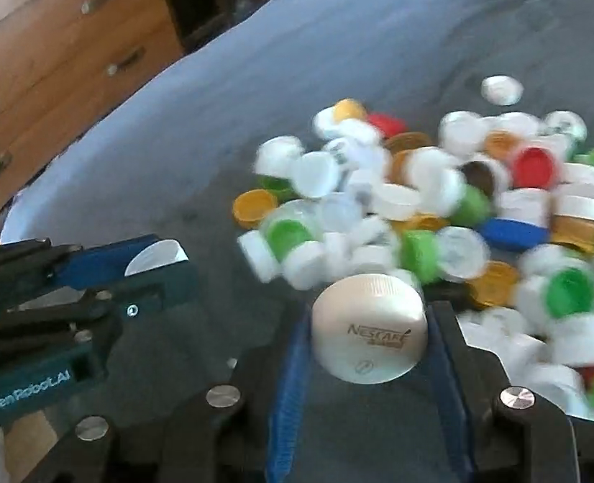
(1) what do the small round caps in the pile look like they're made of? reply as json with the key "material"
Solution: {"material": "plastic"}
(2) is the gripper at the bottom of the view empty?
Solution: no, it's holding a cap
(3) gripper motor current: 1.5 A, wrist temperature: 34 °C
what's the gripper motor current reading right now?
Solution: the gripper motor current is 1.5 A.
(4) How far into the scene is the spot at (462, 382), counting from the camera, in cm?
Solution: Seen from the camera, the spot at (462, 382) lies at a depth of 8.2 cm.
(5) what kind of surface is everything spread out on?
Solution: it's all on a dark bluish-grey surface that looks like fabric.
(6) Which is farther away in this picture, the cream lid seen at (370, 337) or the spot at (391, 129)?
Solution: In this photo, of the cream lid seen at (370, 337) and the spot at (391, 129), the more distant one is the spot at (391, 129).
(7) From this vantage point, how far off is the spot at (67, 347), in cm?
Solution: Along the camera's viewing axis, the spot at (67, 347) is 12.1 cm out.
